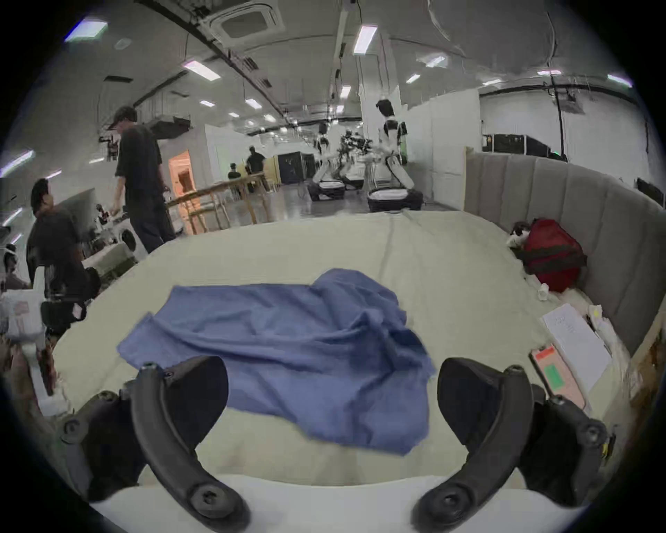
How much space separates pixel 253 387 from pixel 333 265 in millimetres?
371

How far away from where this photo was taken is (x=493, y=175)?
0.63 metres

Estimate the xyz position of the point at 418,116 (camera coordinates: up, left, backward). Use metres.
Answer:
(2.552, -1.444, -2.498)

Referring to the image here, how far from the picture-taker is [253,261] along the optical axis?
0.61 meters

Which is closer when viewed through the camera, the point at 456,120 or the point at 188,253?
the point at 188,253

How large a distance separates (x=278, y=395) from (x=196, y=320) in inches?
10.89

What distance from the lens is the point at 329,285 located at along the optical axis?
1.236ft

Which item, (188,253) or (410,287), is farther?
(188,253)

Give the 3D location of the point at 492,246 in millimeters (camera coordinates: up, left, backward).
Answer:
(72, -552, -537)

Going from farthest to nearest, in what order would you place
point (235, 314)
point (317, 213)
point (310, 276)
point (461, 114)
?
point (317, 213)
point (461, 114)
point (310, 276)
point (235, 314)

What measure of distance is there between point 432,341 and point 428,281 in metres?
0.18

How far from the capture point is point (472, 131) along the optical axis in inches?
63.76

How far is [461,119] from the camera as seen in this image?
1701 millimetres

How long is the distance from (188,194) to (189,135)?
5.94m

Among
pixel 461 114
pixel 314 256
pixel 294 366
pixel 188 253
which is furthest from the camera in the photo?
pixel 461 114

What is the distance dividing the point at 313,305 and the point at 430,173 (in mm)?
3272

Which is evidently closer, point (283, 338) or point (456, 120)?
point (283, 338)

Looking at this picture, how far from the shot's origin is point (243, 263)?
607 millimetres

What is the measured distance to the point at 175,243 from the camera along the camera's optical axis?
1016mm

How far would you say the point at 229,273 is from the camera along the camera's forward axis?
556 millimetres

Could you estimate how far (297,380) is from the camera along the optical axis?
24.1cm

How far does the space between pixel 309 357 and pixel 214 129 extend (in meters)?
8.03

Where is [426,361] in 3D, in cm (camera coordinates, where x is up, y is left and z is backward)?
(-13.5, -13.3, -24.1)
